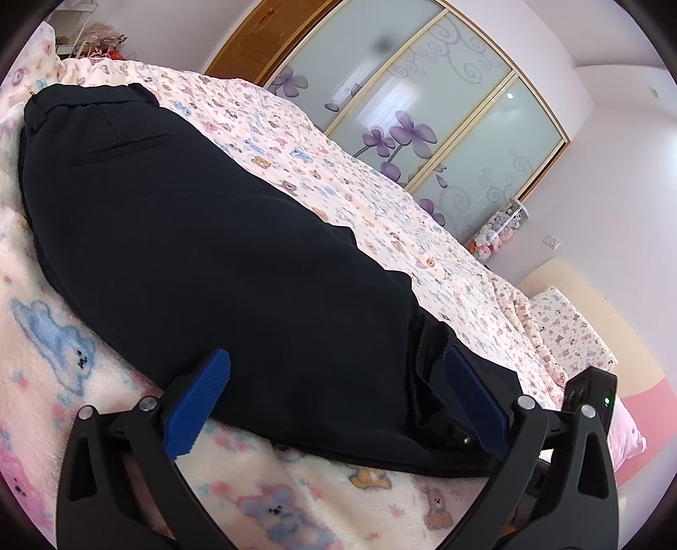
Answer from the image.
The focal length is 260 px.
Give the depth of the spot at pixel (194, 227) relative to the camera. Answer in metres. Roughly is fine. 0.14 m
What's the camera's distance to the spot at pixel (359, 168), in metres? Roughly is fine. 1.02 m
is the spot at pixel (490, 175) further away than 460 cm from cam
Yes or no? no
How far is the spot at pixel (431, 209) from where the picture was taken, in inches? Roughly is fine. 86 in
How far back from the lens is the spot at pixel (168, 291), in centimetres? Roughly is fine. 11 cm
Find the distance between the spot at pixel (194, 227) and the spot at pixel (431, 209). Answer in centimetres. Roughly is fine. 231 cm
